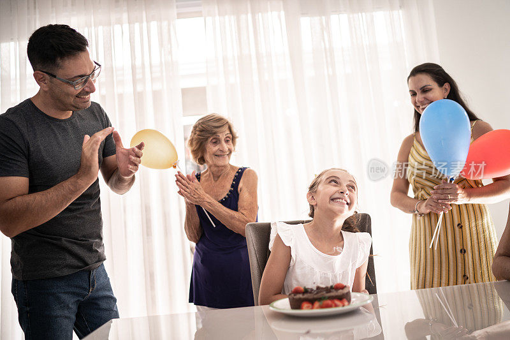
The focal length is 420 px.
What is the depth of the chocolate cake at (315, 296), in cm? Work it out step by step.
Opposite edges: (288, 299), (350, 294)
Physical span ≈ 15.5 cm
Span in pixels = √((350 − 288)² + (299 − 294)²) = 62 px
Depth = focal length × physical span ÷ span in pixels = 420 × 15.5 ÷ 62 = 105.0 cm
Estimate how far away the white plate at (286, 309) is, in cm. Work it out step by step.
Opposite edges: (269, 309), (372, 301)
Physical span ≈ 24.6 cm
Span in pixels = √((372 − 269)² + (309 − 301)²) = 103 px
Depth = focal length × physical span ÷ span in pixels = 420 × 24.6 ÷ 103 = 100.3 cm
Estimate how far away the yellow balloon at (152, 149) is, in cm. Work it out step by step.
Opposite edges: (130, 147), (175, 147)
Physical span ≈ 23.5 cm
Span in pixels = 175 − 130 = 45 px
Depth = focal length × physical span ÷ span in pixels = 420 × 23.5 ÷ 45 = 219.3 cm
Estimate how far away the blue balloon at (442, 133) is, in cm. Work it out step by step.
Opposite edges: (448, 99), (448, 178)
Physical span ≈ 32.9 cm
Span in pixels = 178 − 99 = 79 px
Depth = focal length × physical span ÷ span in pixels = 420 × 32.9 ÷ 79 = 174.9 cm
